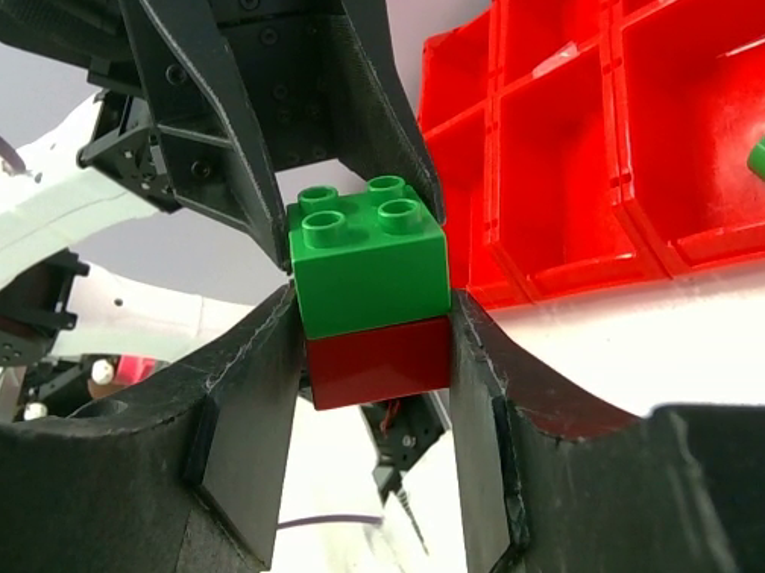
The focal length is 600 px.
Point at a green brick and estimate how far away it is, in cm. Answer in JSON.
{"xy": [371, 266], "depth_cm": 12.4}
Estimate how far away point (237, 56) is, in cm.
18.4
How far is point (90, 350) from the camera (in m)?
0.478
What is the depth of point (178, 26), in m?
0.148
